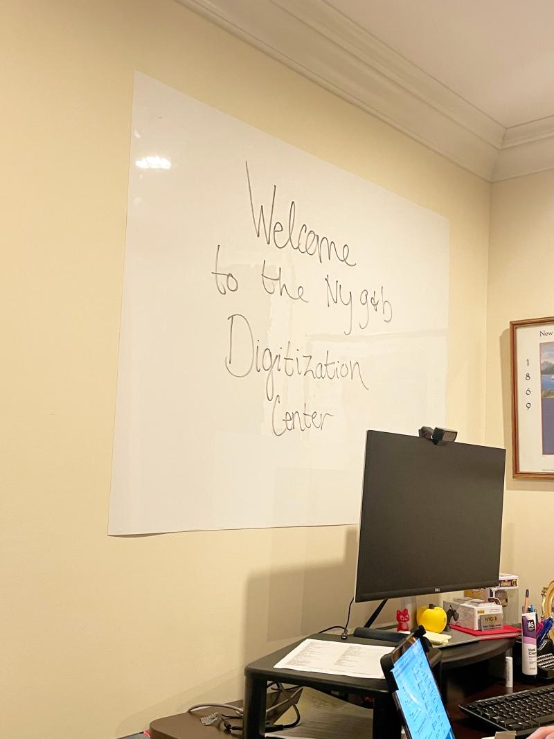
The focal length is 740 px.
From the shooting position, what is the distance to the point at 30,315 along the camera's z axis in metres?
1.33

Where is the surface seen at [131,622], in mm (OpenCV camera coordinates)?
(-289, 500, 1458)

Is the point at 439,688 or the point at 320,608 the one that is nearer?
the point at 439,688

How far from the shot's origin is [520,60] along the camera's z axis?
207 cm

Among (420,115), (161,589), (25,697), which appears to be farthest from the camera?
(420,115)

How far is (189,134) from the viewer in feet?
5.32

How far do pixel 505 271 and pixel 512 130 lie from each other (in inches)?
18.6

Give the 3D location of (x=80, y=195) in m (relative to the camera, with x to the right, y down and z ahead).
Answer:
(-0.38, -0.34, 1.42)

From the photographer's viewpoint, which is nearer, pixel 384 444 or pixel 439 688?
pixel 439 688

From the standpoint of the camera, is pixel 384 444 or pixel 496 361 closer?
pixel 384 444

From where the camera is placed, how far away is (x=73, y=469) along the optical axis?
1.38 meters

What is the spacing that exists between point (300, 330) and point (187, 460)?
48 centimetres

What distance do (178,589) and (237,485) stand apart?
263 millimetres

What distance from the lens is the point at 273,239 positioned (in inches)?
70.9

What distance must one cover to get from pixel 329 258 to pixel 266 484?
63cm

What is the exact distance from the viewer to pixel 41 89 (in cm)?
137

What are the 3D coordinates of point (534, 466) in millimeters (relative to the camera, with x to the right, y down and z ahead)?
(842, 317, 2410)

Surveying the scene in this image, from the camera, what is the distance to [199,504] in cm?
159

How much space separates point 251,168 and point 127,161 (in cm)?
36

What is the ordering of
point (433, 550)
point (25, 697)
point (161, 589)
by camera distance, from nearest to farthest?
point (25, 697) → point (161, 589) → point (433, 550)

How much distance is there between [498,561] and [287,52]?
148 cm

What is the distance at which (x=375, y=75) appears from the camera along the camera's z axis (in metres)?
2.06

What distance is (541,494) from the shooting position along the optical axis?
7.85ft
